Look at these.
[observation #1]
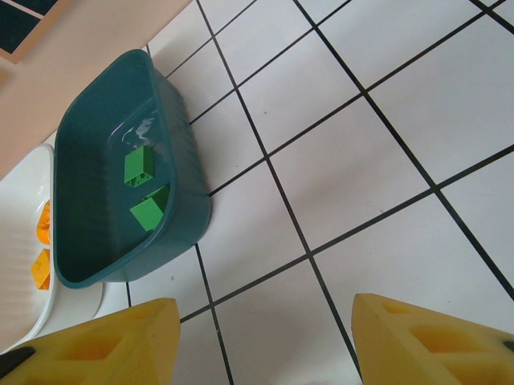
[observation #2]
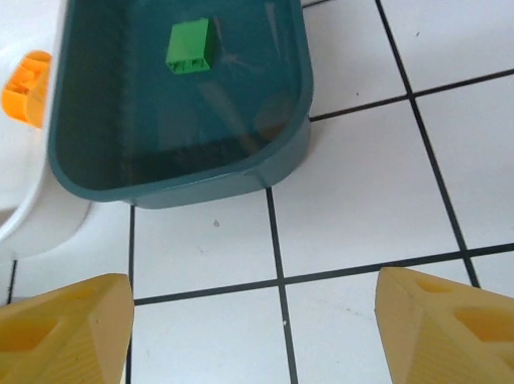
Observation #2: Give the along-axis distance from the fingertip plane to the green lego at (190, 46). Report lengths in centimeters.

23.9 cm

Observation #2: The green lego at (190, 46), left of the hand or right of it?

left

